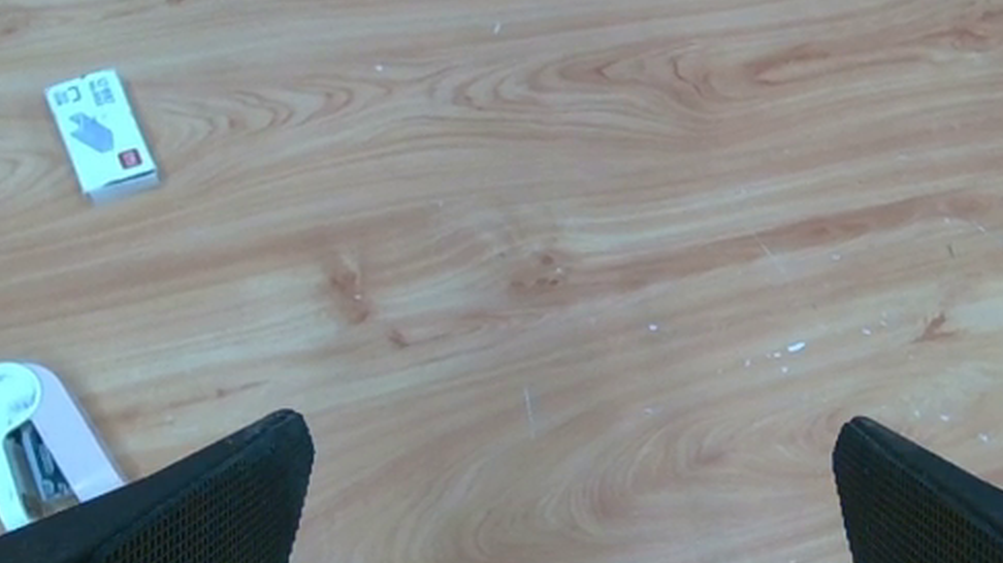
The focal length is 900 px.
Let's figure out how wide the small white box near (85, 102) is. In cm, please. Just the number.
3.2
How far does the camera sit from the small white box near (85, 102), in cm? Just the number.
38.9
